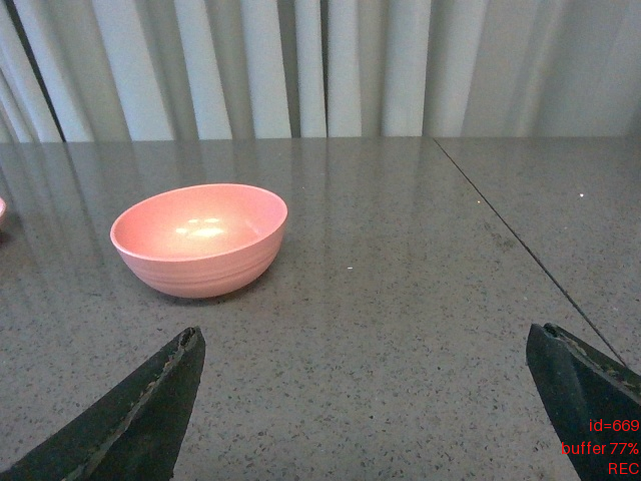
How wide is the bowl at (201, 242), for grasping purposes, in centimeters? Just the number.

11.7

